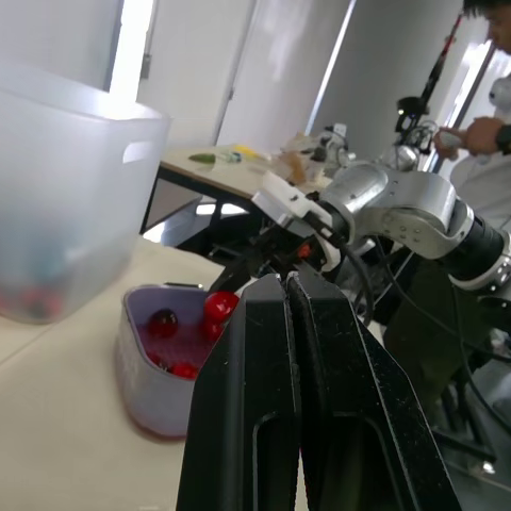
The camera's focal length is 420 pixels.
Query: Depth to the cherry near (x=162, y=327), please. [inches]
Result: It's 16.6 in away.
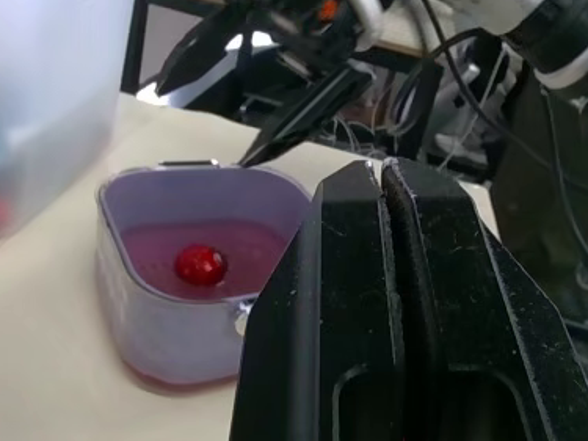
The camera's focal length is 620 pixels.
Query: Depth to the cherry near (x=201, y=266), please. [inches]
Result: It's 15.5 in away.
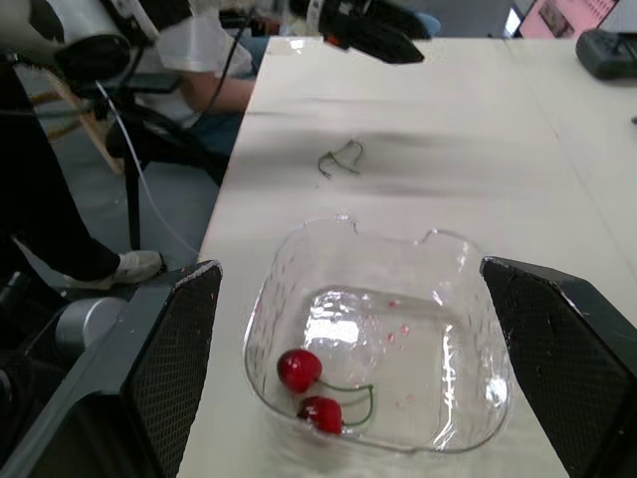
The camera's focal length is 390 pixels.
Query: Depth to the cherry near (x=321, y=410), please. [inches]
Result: It's 9.9 in away.
